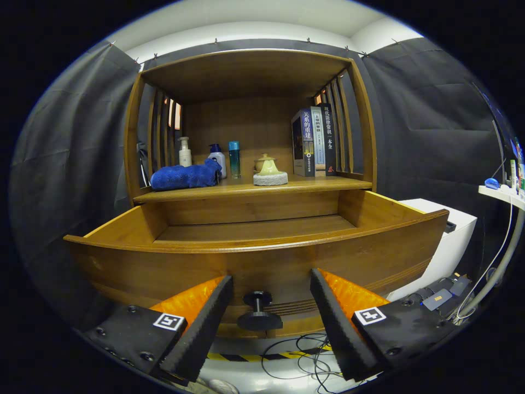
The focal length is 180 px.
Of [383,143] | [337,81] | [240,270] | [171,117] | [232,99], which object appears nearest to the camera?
[240,270]

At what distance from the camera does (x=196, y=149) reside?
663mm

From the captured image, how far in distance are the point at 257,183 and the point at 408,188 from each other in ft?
3.90

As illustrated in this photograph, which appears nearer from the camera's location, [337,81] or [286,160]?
[337,81]

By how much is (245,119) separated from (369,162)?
51.6 centimetres

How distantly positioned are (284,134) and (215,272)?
65.5 centimetres

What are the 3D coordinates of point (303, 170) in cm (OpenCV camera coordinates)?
(12.8, -9.6, 54.1)

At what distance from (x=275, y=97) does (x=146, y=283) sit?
776mm

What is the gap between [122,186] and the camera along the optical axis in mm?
876

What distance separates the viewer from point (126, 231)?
26.1cm

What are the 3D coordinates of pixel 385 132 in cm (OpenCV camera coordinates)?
(81.2, -49.8, 88.6)

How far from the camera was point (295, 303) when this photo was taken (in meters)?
0.15

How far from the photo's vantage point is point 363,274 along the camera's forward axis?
144 mm

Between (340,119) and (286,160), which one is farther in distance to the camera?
(286,160)

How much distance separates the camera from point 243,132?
0.66 metres

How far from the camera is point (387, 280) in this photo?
0.496ft

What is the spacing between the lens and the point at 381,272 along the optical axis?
0.15m
